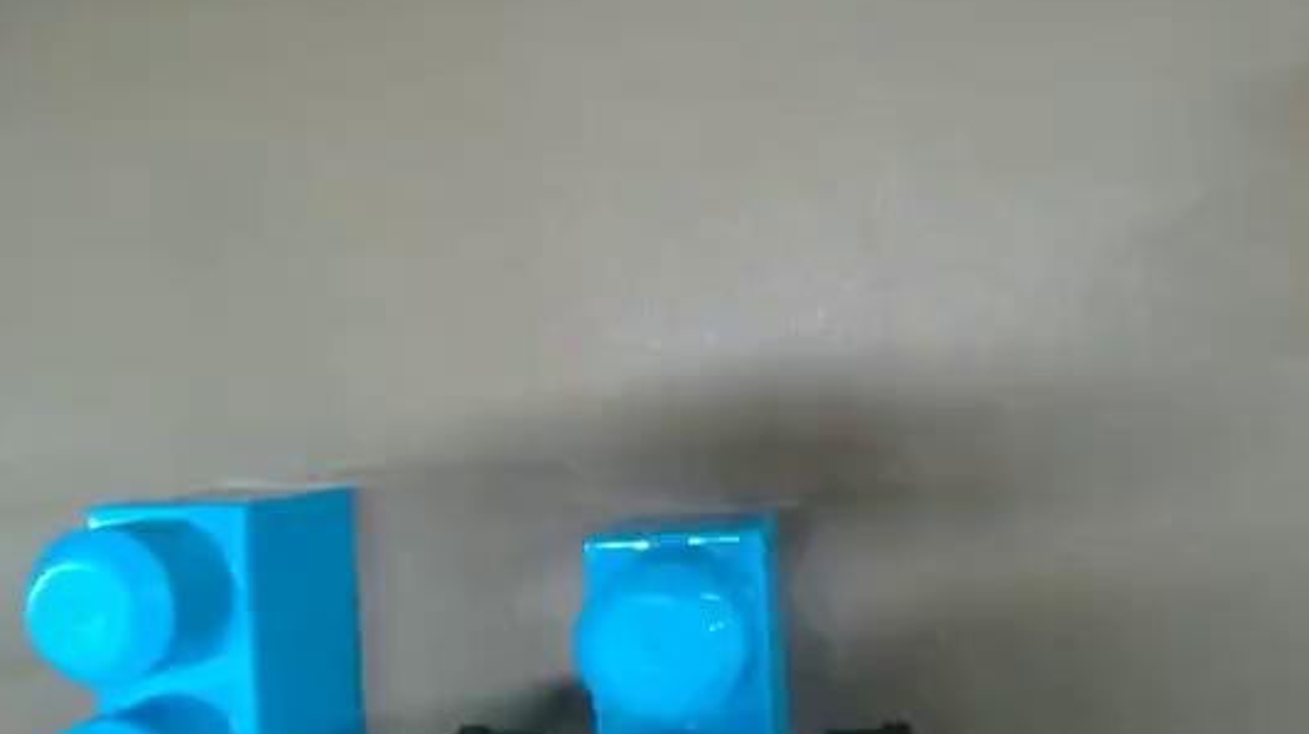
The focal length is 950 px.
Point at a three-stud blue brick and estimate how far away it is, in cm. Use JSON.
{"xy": [207, 612], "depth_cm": 16.1}
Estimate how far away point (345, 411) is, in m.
0.203
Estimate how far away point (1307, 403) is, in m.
0.186
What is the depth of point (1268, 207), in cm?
18.4
